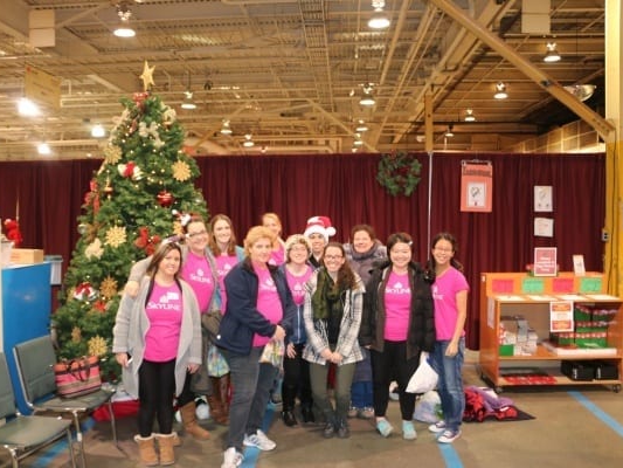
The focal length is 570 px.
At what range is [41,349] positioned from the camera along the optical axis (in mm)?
3832

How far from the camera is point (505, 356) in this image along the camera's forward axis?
5.37 meters

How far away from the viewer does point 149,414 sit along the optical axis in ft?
11.9

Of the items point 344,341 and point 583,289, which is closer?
point 344,341

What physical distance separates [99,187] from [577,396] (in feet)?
15.1

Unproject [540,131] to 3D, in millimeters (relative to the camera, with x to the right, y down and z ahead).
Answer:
(6070, -2711, 15316)

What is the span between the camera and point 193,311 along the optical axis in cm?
375

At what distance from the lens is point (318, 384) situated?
13.2 ft

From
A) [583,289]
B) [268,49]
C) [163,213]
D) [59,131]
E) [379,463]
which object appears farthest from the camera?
[59,131]

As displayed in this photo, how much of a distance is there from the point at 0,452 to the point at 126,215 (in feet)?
6.39

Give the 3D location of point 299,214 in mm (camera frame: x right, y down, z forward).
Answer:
(-130, -214, 6362)

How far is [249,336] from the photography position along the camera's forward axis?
11.8 feet

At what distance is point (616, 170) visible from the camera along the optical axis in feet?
19.8

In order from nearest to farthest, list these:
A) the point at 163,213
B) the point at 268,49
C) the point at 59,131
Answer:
the point at 163,213
the point at 268,49
the point at 59,131

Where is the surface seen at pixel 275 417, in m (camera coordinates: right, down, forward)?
(-0.29, 1.47, 4.61)

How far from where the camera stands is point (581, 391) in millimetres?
5366

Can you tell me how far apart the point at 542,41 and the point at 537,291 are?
14.8 ft

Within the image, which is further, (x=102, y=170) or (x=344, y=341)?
(x=102, y=170)

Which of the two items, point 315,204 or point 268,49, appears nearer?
point 315,204

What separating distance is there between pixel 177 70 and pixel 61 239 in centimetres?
460

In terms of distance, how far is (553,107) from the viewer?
13.4 metres

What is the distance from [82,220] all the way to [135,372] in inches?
70.6

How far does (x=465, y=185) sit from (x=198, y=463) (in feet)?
13.1
